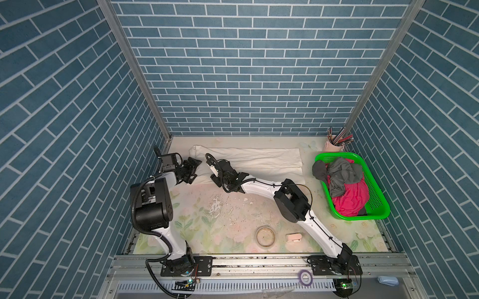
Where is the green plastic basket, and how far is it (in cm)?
(379, 208), 86.3 cm
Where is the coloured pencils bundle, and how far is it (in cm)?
(339, 138), 107.2 cm
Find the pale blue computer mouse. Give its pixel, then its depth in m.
(390, 280), 0.706 m
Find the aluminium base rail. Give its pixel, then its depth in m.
(390, 266), 0.773 m
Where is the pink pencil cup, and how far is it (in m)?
(328, 147), 1.064 m
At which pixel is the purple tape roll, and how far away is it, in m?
(301, 273), 0.730 m
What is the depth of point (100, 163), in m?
0.692
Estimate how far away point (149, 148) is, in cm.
105.1
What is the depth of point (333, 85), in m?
0.990
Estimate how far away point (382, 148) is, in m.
0.908
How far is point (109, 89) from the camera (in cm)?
75.5
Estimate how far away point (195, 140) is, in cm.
122.2
